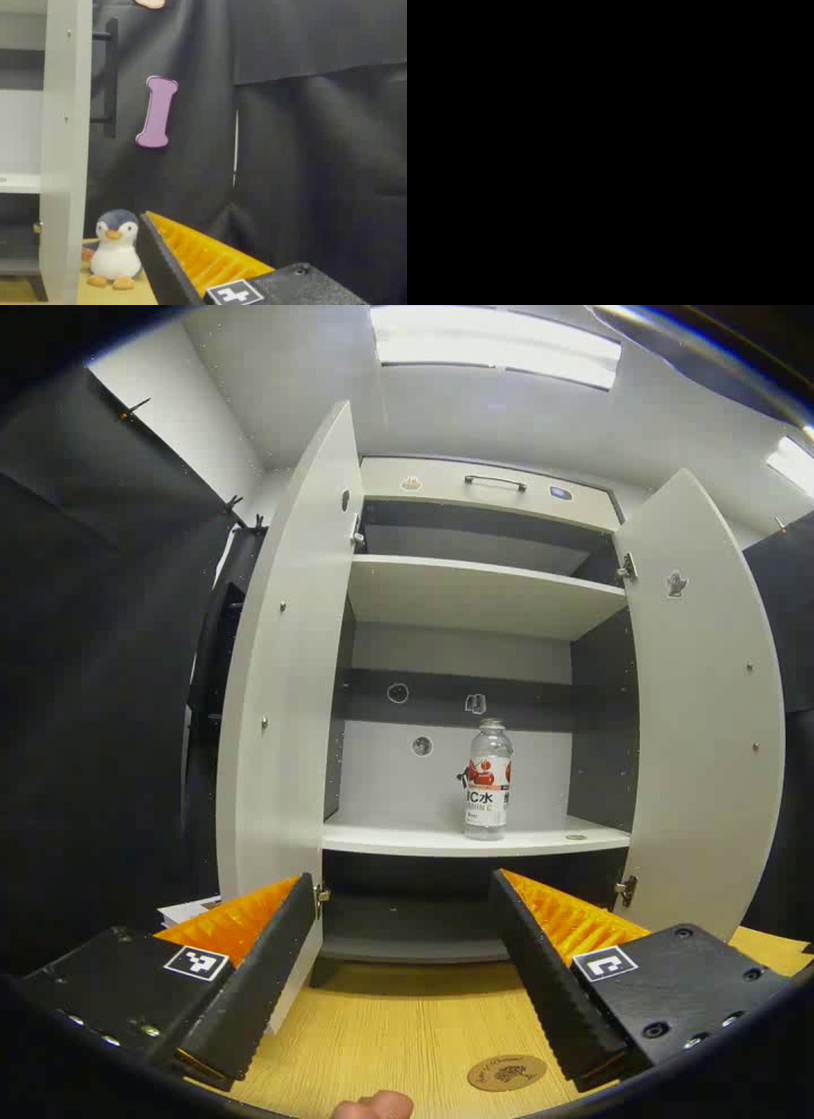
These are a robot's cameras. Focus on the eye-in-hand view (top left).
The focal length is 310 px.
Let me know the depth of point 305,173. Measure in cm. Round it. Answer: 107 centimetres
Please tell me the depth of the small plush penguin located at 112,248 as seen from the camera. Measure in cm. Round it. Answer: 74 centimetres
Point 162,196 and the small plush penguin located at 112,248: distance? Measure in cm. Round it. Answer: 50 centimetres
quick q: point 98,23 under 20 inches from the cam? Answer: no
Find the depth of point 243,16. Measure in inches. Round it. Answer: 46 inches
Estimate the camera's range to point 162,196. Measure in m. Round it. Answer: 1.23 metres
